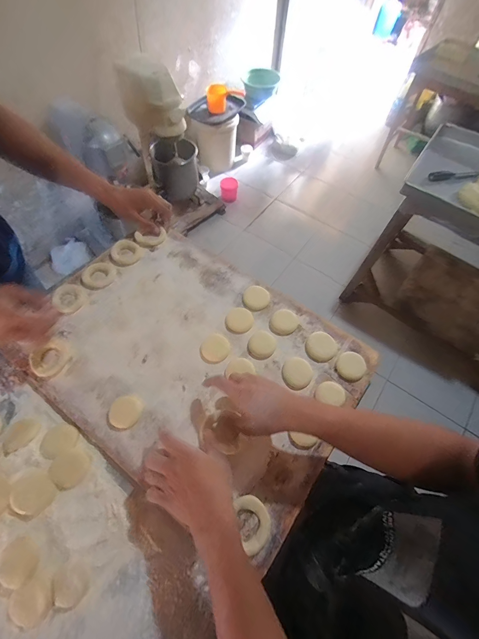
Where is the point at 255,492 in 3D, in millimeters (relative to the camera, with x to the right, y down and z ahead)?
(24, 258, 435)

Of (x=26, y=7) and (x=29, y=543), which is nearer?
(x=29, y=543)

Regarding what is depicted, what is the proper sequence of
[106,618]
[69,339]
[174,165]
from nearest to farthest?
1. [106,618]
2. [69,339]
3. [174,165]

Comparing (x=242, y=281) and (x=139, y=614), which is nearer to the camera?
(x=139, y=614)

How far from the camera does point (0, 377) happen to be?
51.7 centimetres

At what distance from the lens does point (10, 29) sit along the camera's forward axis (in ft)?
4.054

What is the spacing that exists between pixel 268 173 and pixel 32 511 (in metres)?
2.674

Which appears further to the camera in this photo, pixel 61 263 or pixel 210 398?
pixel 61 263

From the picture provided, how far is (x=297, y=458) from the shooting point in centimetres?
46.0

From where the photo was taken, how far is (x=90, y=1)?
120.1cm

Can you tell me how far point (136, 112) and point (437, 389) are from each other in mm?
1998

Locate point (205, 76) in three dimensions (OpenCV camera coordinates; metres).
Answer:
(-0.228, -1.632, 1.954)

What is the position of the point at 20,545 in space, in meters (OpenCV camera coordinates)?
(-0.292, 0.302, 0.388)

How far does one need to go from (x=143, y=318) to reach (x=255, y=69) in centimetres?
257.4

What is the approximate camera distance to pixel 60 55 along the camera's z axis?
1.326 m

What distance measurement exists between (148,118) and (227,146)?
33.06 inches

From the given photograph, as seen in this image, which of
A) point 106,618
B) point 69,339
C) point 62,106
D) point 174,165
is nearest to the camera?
point 106,618

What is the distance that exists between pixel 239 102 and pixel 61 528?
2.504 metres

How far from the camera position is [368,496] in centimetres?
46.2

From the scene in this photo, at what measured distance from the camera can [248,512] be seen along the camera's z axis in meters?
0.423

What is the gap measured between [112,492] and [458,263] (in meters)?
2.066

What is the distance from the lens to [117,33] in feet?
4.285

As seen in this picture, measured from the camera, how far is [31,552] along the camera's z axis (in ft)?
1.266
